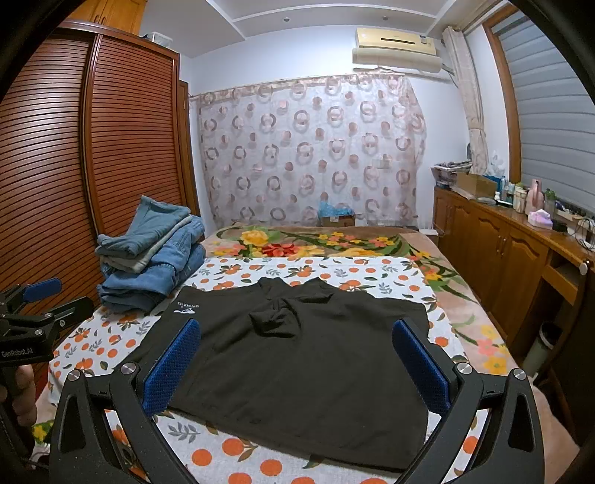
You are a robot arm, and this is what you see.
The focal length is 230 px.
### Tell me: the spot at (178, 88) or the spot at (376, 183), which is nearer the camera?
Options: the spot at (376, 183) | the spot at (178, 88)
the spot at (178, 88)

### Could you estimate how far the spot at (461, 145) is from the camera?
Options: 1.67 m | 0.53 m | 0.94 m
1.67 m

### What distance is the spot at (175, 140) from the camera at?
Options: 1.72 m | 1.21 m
1.21 m

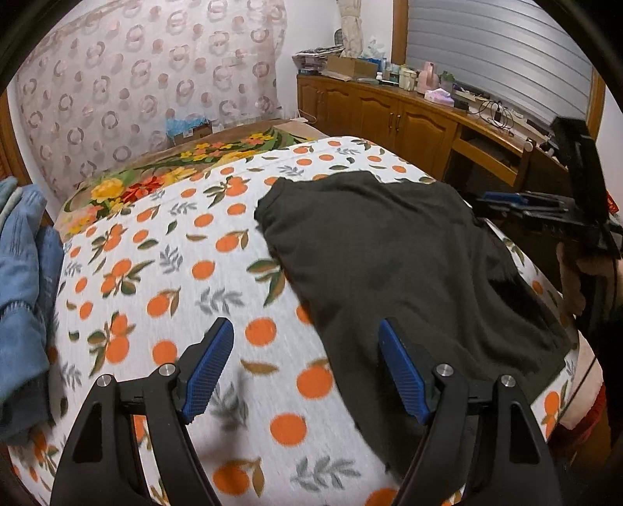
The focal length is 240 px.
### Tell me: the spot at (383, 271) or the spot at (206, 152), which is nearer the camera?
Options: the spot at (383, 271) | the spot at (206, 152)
the spot at (383, 271)

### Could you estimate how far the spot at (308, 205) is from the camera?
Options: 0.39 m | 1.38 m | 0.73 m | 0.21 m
0.21 m

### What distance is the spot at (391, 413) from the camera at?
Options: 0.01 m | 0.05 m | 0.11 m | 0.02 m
0.11 m

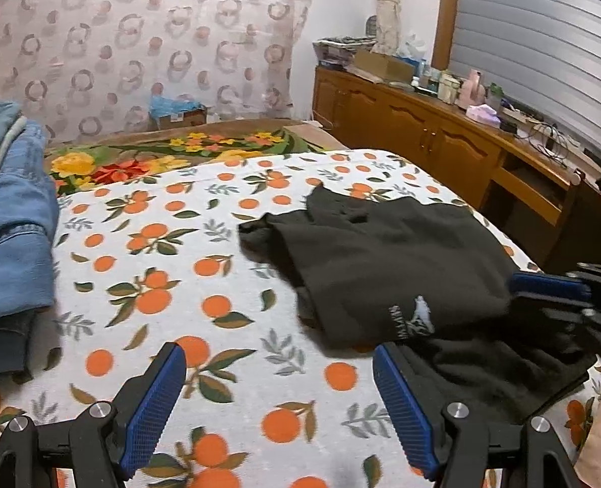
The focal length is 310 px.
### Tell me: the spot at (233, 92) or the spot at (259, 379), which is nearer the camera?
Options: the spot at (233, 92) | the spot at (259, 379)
the spot at (259, 379)

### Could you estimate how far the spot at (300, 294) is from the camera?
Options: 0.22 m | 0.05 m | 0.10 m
0.22 m

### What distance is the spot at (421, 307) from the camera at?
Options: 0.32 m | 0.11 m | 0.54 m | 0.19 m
0.19 m

